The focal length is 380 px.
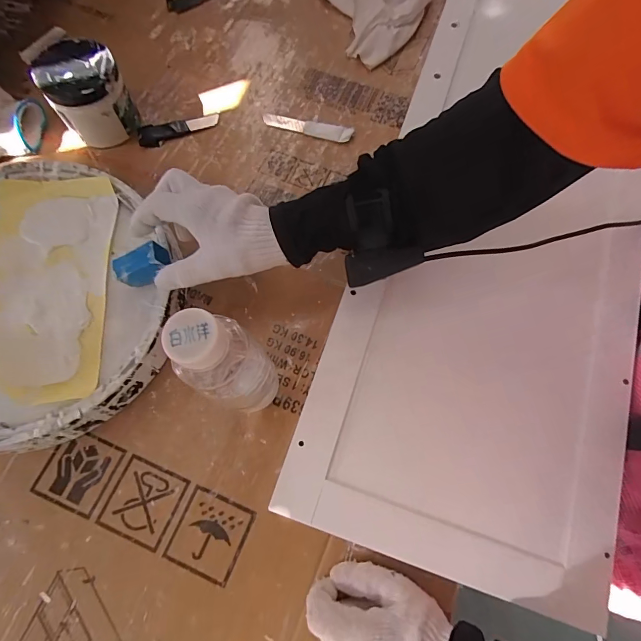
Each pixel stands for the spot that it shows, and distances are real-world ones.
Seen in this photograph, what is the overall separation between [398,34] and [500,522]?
59.6cm

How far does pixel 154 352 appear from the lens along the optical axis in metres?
0.367

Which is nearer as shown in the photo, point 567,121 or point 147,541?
point 567,121

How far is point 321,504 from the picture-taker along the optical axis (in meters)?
0.338

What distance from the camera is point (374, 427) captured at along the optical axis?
37.2cm

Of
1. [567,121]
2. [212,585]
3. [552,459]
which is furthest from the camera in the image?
[552,459]

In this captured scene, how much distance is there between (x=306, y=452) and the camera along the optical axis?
0.352m

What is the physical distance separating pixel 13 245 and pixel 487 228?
466 millimetres

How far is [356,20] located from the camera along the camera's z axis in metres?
0.527

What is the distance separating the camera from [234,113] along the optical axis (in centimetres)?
50.1

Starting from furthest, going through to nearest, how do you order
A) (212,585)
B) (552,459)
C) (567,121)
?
1. (552,459)
2. (212,585)
3. (567,121)

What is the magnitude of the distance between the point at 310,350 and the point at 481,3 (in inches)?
21.17

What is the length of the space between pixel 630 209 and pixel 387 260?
30.9 centimetres

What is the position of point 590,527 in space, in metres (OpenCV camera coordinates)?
(0.240, 0.184, 0.341)

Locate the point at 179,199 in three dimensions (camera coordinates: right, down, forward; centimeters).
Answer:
(-12.4, -10.6, 34.0)

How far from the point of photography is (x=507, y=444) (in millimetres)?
369

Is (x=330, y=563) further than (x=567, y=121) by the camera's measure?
Yes

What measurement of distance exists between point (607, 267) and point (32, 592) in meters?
0.613

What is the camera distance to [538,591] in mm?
323

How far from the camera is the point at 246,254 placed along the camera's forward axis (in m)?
0.331

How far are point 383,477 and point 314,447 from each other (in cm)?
7.0

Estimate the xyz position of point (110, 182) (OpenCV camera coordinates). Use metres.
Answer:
(-0.227, -0.149, 0.416)
